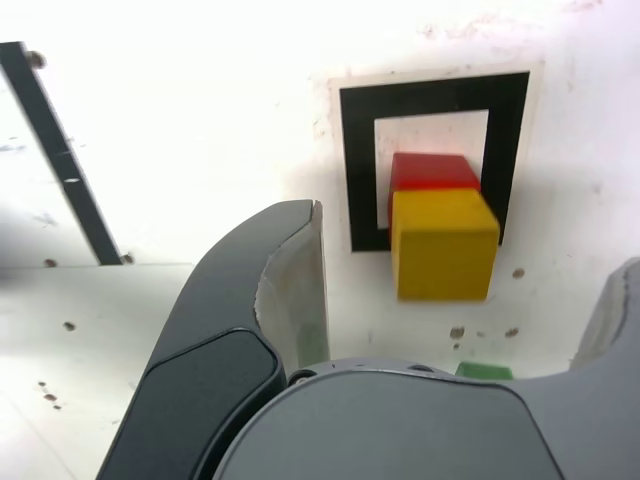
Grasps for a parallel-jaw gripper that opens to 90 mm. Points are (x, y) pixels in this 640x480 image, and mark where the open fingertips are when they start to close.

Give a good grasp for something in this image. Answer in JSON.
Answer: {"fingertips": [[366, 238], [507, 211]]}

